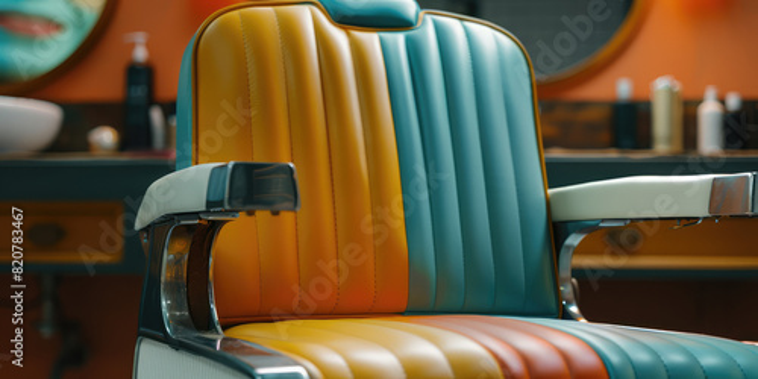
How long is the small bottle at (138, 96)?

~0.20 metres.

